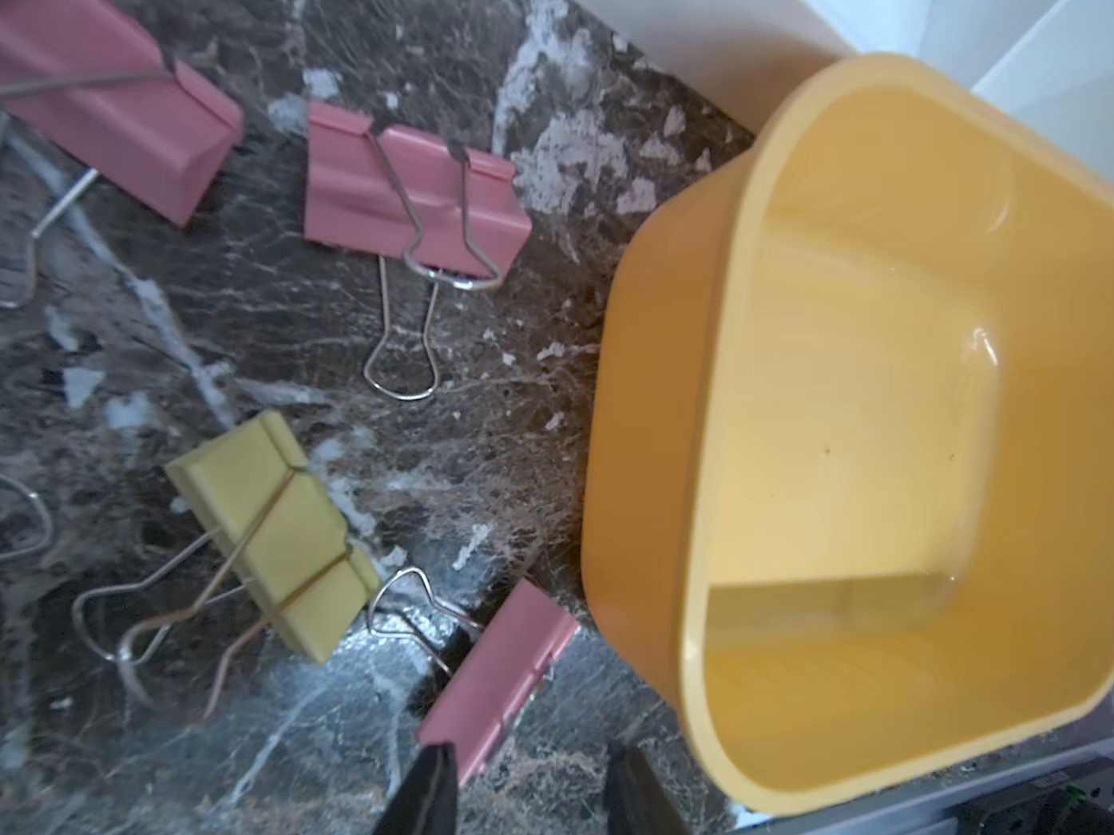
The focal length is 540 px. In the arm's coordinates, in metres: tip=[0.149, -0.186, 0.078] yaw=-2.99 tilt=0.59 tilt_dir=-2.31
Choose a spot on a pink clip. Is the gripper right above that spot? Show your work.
Pink clip: pixel (530, 629)
Where the gripper would land: (423, 634)
Gap right in the image ≈ 0.027 m
Gap up in the image ≈ 0.002 m
Image right, in the arm's axes = (cos(yaw), sin(yaw)) = (cos(-2.99), sin(-2.99)) = (-0.989, -0.151)
Image up, in the arm's axes = (-sin(yaw), cos(yaw)) = (0.151, -0.989)
Move = gap right · image right + gap up · image up = 0.027 · (-0.989, -0.151) + 0.002 · (0.151, -0.989) = (-0.026, -0.006) m
Target = tip + move = (0.149, -0.186) + (-0.026, -0.006) = (0.123, -0.192) m
Length of the move = √((-0.026)² + (-0.006)²) = 0.027 m
Lined up (within 0.02 m)? 0.027 ≥ 0.02, so no
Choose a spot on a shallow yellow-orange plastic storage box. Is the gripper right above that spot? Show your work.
Shallow yellow-orange plastic storage box: pixel (897, 373)
Where the gripper would land: (423, 634)
Gap right in the image ≈ 0.201 m
Gap up in the image ≈ 0.072 m
Image right, in the arm's axes = (cos(yaw), sin(yaw)) = (cos(-2.99), sin(-2.99)) = (-0.989, -0.151)
Image up, in the arm's axes = (-sin(yaw), cos(yaw)) = (0.151, -0.989)
Move = gap right · image right + gap up · image up = 0.201 · (-0.989, -0.151) + 0.072 · (0.151, -0.989) = (-0.188, -0.102) m
Target = tip + move = (0.149, -0.186) + (-0.188, -0.102) = (-0.039, -0.288) m
Length of the move = √((-0.188)² + (-0.102)²) = 0.214 m
Lined up (within 0.02 m)? 0.214 ≥ 0.02, so no
